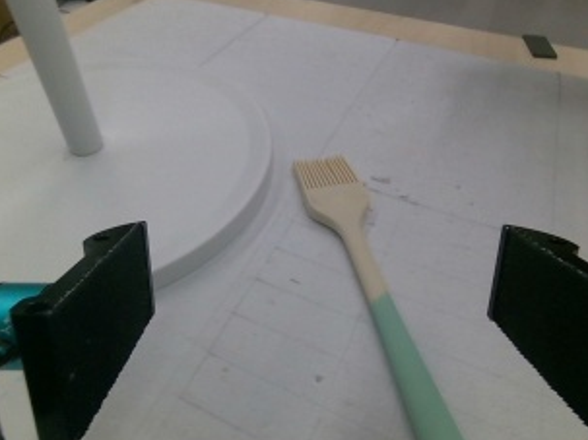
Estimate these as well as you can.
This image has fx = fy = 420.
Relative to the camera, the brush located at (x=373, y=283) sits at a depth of 18.4 centimeters.
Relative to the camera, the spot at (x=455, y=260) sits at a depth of 20.1 centimeters.
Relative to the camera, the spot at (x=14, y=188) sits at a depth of 20.9 centimeters.
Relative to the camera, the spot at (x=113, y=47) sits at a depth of 34.7 centimeters.
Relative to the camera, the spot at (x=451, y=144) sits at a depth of 26.4 centimeters.
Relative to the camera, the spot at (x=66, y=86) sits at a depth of 20.3 centimeters.
